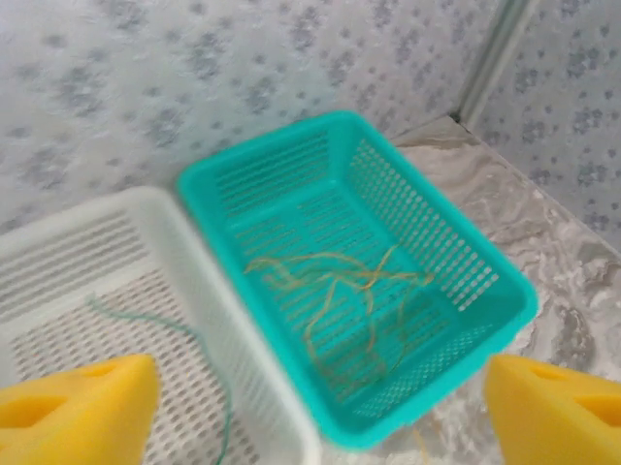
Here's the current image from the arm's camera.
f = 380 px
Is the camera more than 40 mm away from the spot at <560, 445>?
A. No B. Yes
B

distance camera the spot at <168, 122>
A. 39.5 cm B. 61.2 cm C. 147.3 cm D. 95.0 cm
A

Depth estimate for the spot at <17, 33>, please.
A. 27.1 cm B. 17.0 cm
A

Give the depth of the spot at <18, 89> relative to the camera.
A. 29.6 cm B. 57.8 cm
A

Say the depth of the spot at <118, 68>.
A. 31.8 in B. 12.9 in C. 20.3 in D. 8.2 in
B

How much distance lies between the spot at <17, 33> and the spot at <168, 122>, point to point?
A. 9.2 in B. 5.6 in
B

